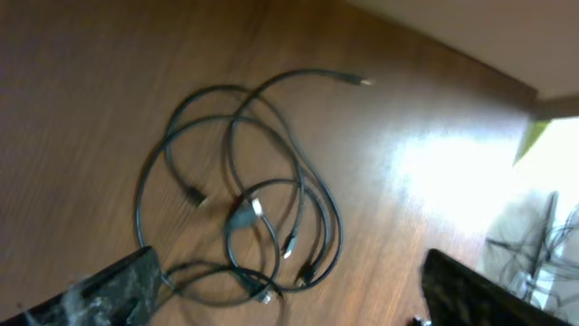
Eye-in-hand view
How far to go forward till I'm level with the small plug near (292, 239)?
22.6 centimetres.
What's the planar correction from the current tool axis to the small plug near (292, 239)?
Right by 0.6 centimetres, down by 17.3 centimetres.
